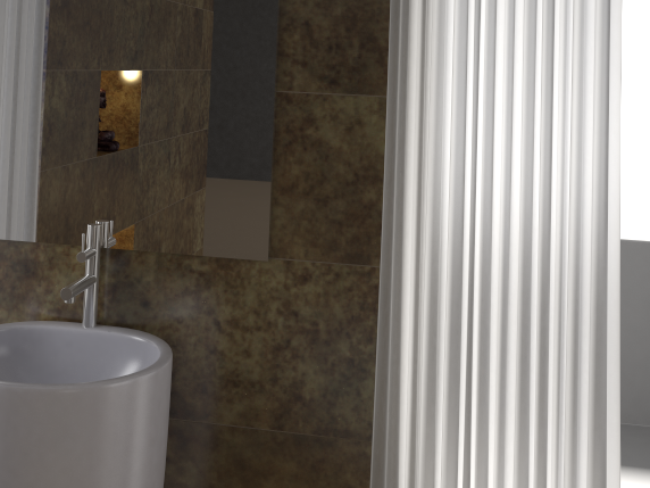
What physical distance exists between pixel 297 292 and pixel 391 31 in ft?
1.94

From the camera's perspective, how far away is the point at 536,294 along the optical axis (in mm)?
2131

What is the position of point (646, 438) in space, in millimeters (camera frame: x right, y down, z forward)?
(1343, 776, 4622)

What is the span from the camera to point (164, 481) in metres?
2.29

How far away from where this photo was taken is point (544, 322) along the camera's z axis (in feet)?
6.90

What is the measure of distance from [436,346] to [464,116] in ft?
1.53

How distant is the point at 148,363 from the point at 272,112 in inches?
22.8

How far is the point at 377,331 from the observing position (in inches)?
84.6

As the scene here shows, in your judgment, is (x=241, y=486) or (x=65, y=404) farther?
(x=241, y=486)

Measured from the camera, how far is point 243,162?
2.15 meters

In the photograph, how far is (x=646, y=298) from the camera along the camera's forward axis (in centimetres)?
468

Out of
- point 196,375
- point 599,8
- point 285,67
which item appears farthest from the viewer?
point 196,375

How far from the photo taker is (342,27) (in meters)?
2.08

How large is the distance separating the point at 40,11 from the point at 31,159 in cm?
34

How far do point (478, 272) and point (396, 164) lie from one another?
10.7 inches

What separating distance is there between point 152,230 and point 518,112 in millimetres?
826

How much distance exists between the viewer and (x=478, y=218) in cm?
211

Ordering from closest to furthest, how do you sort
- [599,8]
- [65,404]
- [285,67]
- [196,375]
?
1. [65,404]
2. [599,8]
3. [285,67]
4. [196,375]

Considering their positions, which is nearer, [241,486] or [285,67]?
[285,67]

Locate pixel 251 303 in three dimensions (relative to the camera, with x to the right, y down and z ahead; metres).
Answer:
(-0.16, 0.12, 2.21)

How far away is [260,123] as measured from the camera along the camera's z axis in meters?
2.13

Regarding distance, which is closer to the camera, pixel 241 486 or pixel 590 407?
pixel 590 407

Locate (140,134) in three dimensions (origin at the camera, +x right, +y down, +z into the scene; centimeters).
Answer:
(-41, -23, 216)
